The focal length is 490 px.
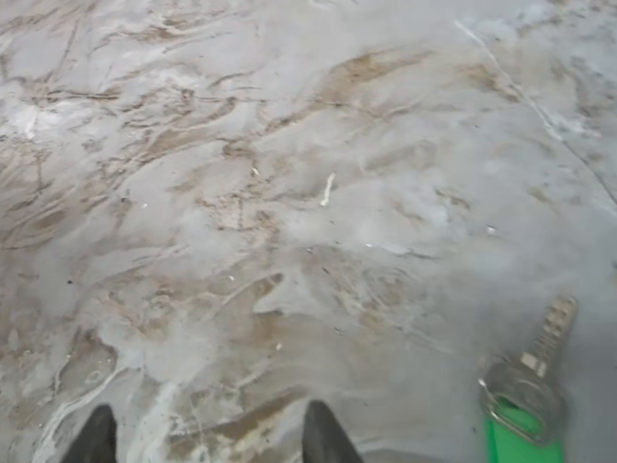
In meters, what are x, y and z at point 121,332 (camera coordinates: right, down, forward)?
(-0.099, 0.049, 0.250)

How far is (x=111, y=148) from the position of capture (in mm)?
309

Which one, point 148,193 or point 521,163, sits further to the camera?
point 148,193

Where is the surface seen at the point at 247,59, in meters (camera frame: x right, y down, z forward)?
(-0.041, -0.107, 0.311)

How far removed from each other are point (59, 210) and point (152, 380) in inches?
5.22

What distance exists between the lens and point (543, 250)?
8.73 inches

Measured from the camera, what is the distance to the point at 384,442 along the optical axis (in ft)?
0.678

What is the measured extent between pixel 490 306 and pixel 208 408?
124mm

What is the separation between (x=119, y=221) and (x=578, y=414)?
0.227 m

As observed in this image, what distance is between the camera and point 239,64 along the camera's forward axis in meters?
0.310

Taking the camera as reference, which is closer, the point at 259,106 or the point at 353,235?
the point at 353,235

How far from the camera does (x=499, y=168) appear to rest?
0.240m

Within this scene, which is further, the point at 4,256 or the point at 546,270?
the point at 4,256

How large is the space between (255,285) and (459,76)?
0.476 ft

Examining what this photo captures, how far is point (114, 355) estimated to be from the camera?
246mm

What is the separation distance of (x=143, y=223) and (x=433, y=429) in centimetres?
17.2

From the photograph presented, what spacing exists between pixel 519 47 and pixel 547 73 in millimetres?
20

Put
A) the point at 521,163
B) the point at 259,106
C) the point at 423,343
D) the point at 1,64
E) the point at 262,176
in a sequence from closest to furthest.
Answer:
the point at 423,343
the point at 521,163
the point at 262,176
the point at 259,106
the point at 1,64

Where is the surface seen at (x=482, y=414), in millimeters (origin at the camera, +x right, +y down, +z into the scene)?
(59, 59, 204)

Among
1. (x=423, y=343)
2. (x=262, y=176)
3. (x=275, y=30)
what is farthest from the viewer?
(x=275, y=30)

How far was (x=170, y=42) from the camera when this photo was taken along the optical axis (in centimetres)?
34.0

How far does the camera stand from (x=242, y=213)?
263 mm

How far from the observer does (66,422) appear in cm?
23.7
